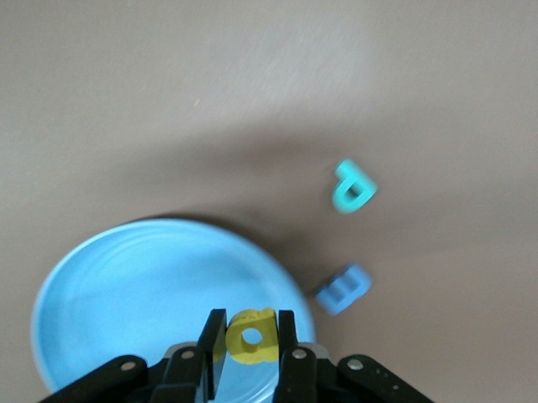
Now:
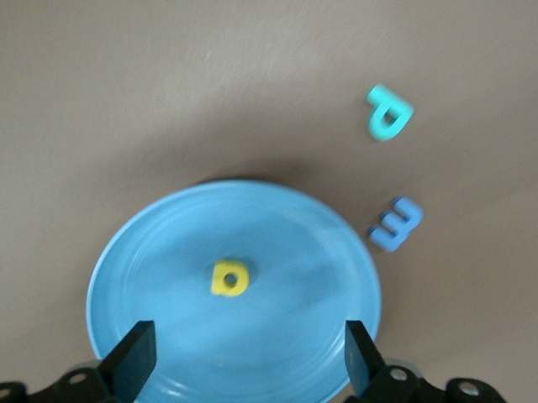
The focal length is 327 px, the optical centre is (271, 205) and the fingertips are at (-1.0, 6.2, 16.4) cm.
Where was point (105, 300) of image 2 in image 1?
[56, 319]
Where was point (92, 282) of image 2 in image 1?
[44, 291]
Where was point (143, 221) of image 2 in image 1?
[105, 240]
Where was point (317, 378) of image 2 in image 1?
out of view
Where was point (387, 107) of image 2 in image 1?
[352, 182]
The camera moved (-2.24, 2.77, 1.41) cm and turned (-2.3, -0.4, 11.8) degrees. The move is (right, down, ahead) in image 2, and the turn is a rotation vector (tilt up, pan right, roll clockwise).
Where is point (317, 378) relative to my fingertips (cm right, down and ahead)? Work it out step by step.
Same point in image 1: out of view, so can't triangulate
Depth by eye ~ 25.1 cm
Right of the camera = (x - centre x) * depth / focal length = (317 - 271) * 25.1 / 327 = 3.5 cm
Down from the camera = (y - centre y) * depth / focal length = (378 - 205) * 25.1 / 327 = 13.3 cm
Offset = (right, down, depth) - fingertips = (3.5, 13.3, 25.1) - (-1.0, 6.2, 16.4) = (4.5, 7.1, 8.7) cm
Between the fingers? no
